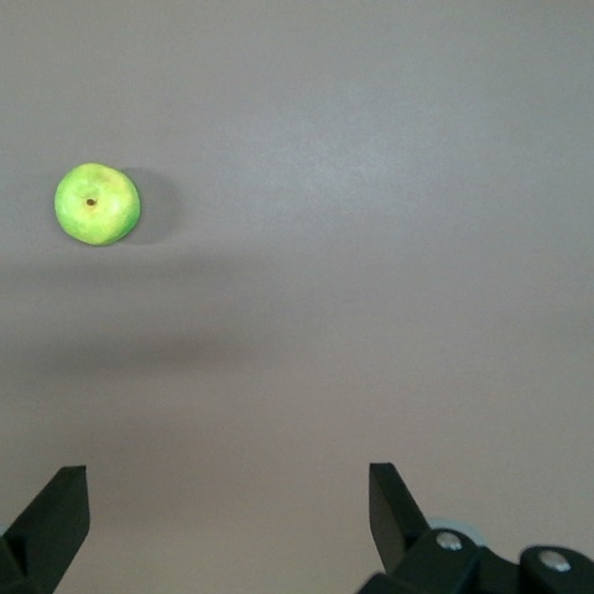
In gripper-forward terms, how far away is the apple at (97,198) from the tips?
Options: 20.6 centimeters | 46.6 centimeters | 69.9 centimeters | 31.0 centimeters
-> 31.0 centimeters
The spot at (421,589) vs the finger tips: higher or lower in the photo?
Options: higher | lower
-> lower
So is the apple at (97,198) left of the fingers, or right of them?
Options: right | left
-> left
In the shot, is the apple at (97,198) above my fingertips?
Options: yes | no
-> yes
